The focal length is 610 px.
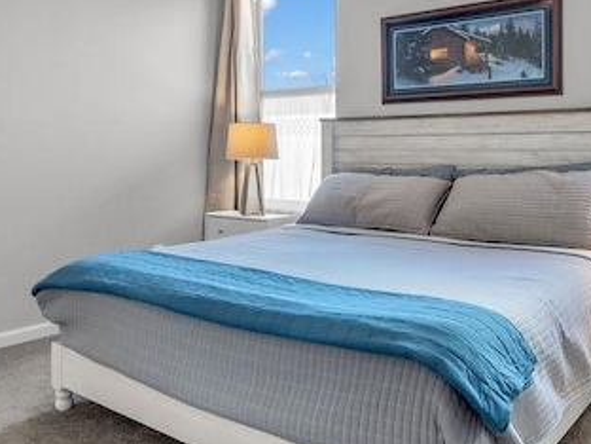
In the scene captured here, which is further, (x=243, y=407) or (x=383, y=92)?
(x=383, y=92)

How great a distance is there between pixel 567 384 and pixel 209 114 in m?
3.30

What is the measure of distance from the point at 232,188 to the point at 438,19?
1.96 m

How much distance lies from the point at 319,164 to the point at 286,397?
273 cm

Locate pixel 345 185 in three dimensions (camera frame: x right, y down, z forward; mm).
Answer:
(293, -222, 3528)

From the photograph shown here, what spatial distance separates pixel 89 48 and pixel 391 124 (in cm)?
196

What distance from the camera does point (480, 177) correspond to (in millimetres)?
3098

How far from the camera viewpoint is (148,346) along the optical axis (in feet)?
7.26

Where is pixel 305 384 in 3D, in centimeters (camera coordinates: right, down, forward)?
(3, 44, 175)

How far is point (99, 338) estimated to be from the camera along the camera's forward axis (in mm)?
2412

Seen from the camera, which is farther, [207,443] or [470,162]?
[470,162]

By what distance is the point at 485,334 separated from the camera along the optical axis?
165cm

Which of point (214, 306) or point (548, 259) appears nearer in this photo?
point (214, 306)

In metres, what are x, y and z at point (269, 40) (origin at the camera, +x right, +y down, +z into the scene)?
(-0.19, -1.40, 4.63)

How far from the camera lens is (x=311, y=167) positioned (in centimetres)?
441

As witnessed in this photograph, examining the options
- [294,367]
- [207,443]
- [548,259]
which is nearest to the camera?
[294,367]

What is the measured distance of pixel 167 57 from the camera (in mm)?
4278

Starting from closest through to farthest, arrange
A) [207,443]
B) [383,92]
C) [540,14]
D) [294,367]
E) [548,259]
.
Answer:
[294,367] < [207,443] < [548,259] < [540,14] < [383,92]

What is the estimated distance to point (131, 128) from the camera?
4.12 m

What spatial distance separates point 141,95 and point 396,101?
173 cm

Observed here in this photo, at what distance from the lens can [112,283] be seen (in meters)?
2.31

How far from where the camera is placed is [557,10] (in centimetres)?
315

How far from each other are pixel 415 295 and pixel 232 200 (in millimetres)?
2870
